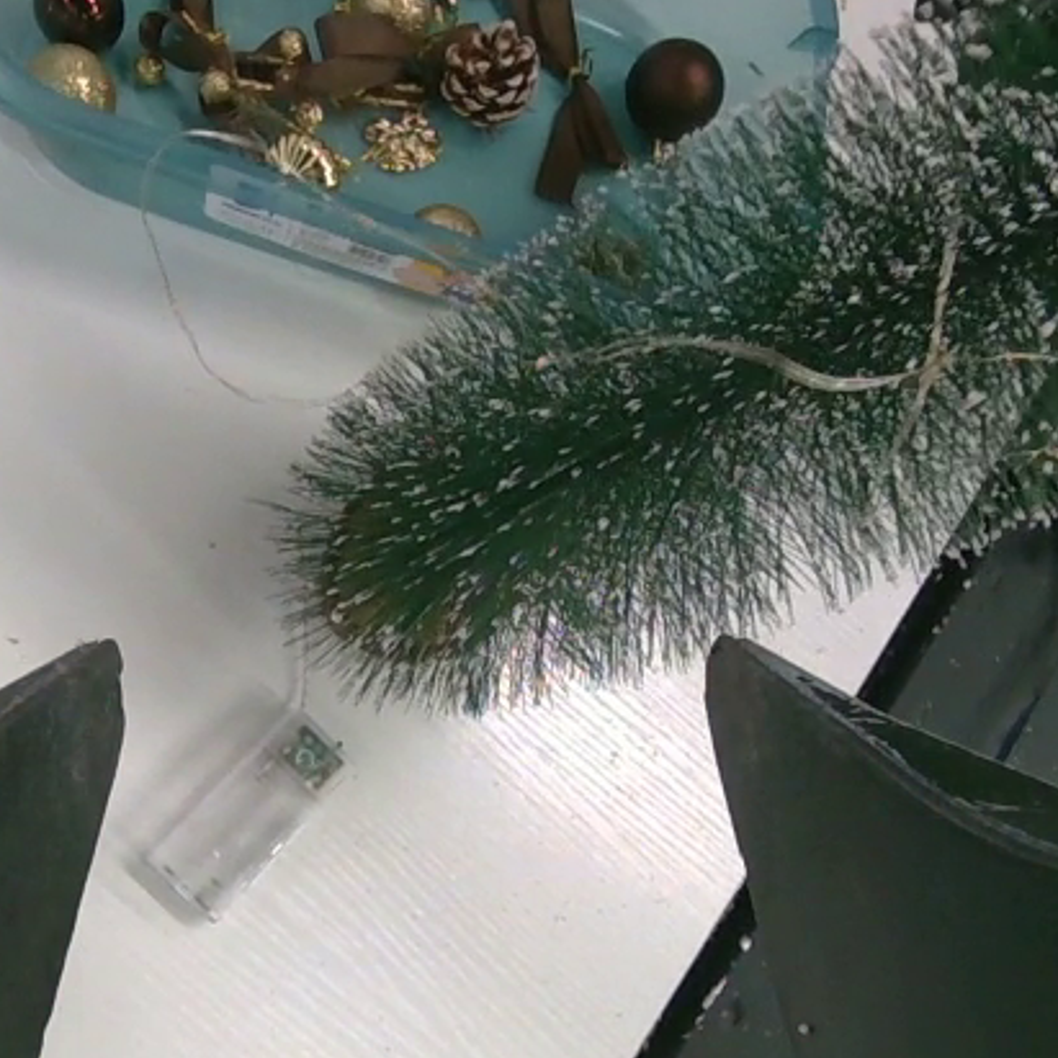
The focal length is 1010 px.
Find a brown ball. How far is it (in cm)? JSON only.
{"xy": [675, 83], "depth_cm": 47.7}
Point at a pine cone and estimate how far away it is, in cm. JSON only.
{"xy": [492, 68], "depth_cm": 45.3}
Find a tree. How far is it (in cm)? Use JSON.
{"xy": [909, 315], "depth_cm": 18.6}
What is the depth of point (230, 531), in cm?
40.4
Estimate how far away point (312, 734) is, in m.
0.383
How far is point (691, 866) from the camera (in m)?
0.420
